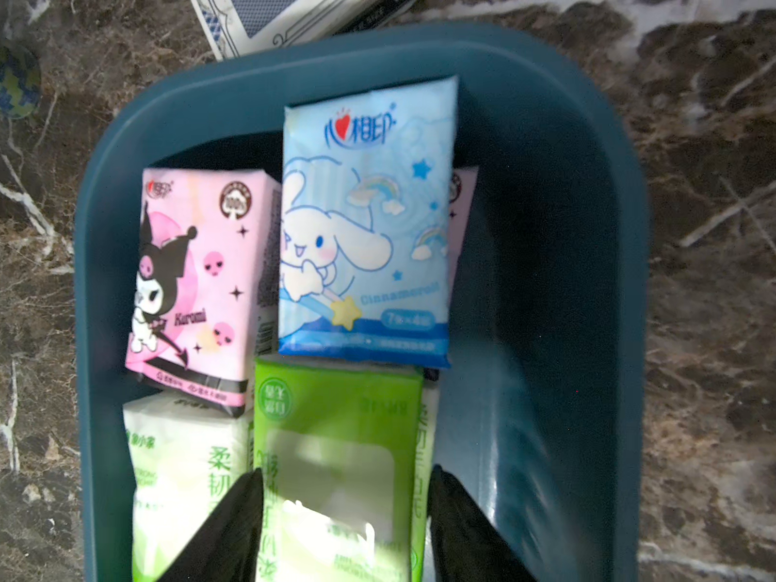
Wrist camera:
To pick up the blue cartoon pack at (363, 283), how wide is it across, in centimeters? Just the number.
5
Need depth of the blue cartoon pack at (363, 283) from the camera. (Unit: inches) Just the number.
4
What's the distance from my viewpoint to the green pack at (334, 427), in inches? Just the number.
4
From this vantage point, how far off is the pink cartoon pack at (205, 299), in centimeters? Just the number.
11
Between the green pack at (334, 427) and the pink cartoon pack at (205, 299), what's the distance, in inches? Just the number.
2
